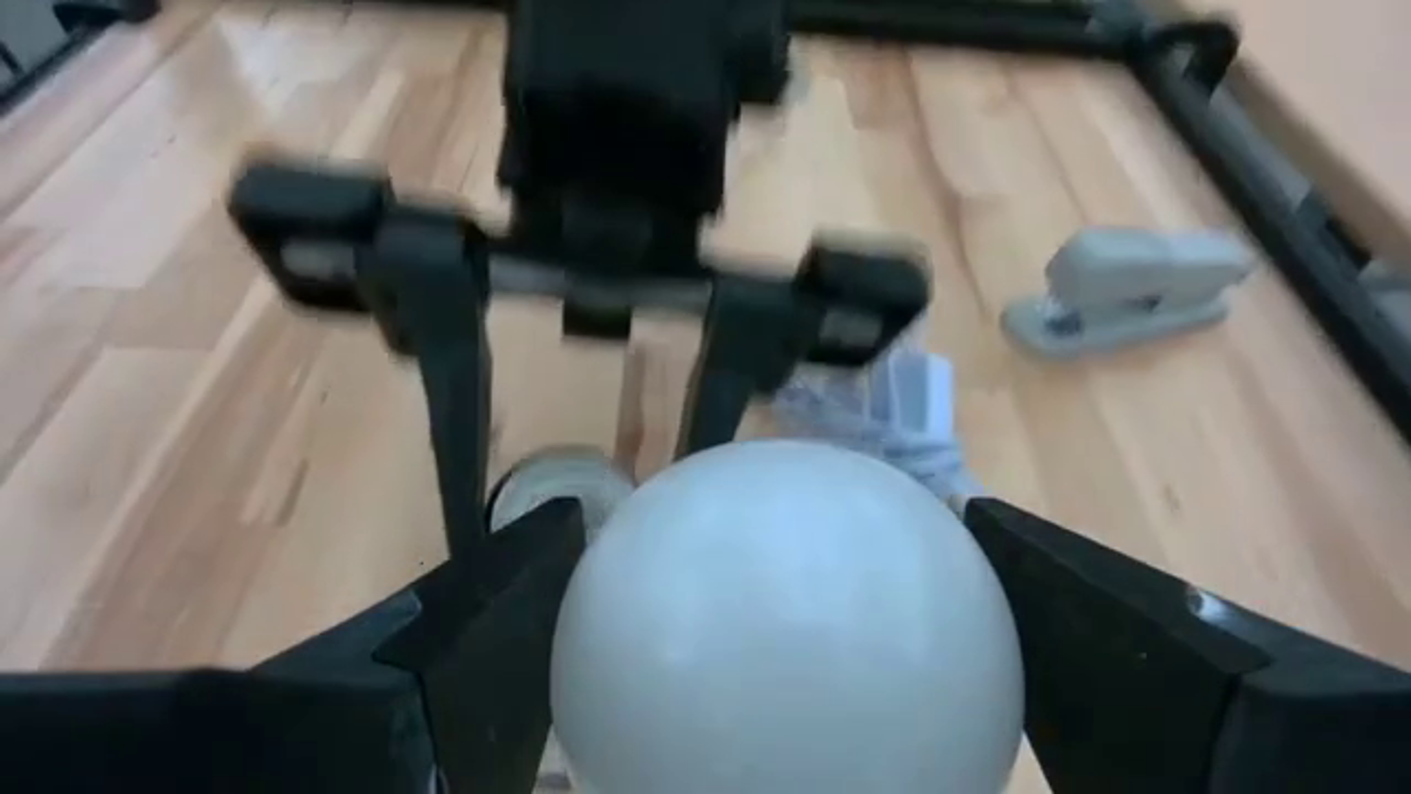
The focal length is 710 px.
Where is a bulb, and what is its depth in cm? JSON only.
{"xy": [785, 642], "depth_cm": 7.5}
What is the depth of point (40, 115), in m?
0.391
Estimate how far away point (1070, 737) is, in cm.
7.8
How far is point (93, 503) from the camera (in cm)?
25.1
